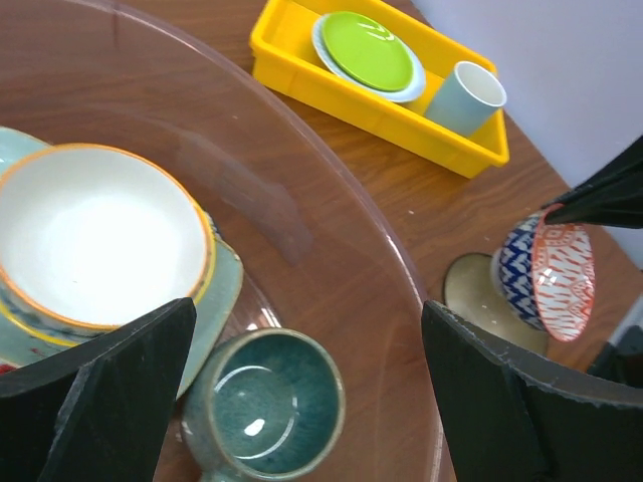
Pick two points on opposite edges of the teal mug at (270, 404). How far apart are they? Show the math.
True span ≈ 10.5 cm
Opposite edges: (184, 406), (344, 403)
Span in the image = sqrt((344 - 184)^2 + (406 - 403)^2) = 160 px
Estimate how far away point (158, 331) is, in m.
0.115
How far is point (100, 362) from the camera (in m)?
0.086
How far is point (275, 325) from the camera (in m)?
0.362
